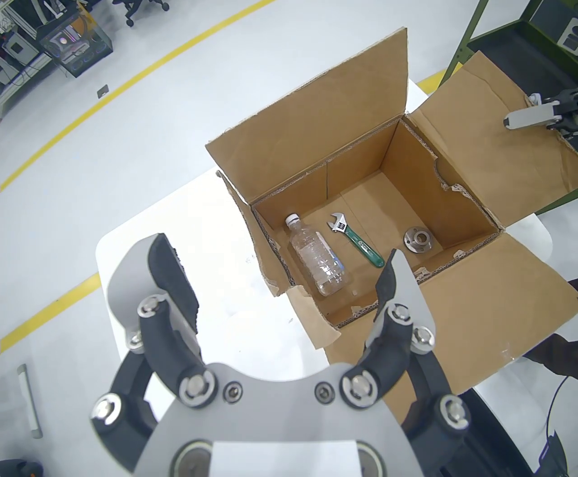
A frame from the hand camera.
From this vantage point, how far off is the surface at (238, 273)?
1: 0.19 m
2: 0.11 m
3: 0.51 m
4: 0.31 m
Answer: 3: 0.51 m
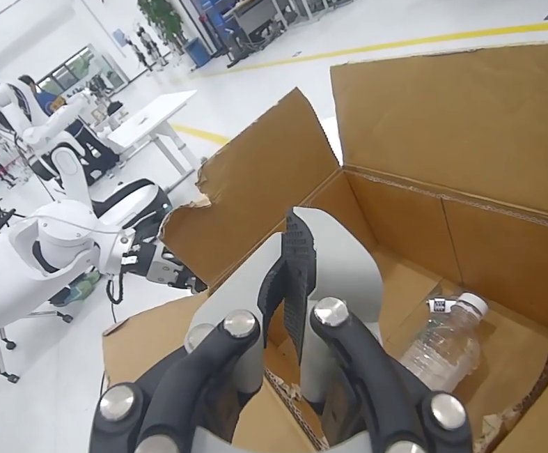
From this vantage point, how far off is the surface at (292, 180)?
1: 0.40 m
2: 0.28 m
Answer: 1: 0.40 m
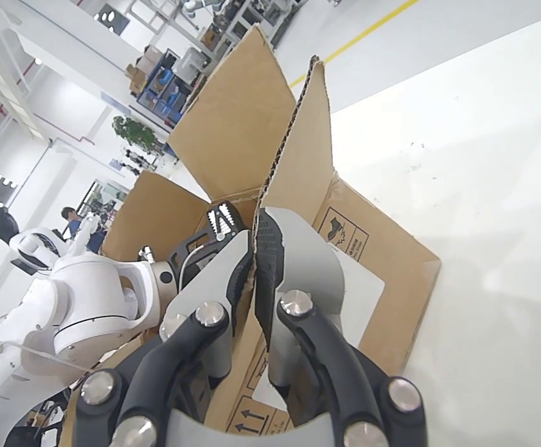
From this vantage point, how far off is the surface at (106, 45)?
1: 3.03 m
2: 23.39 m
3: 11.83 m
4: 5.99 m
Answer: 4: 5.99 m
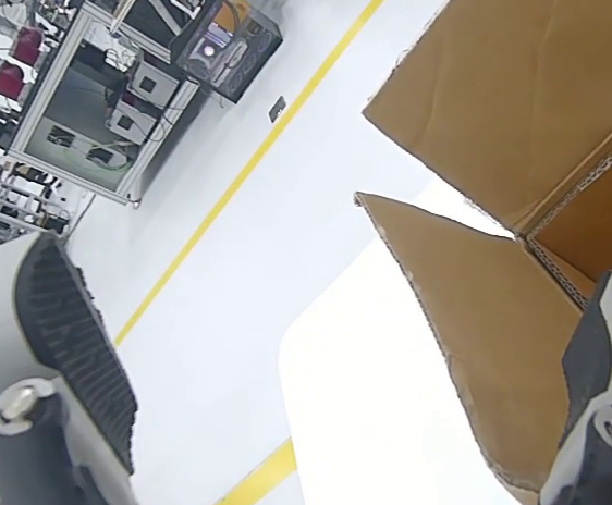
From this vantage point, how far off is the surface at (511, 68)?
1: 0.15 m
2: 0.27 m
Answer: 2: 0.27 m
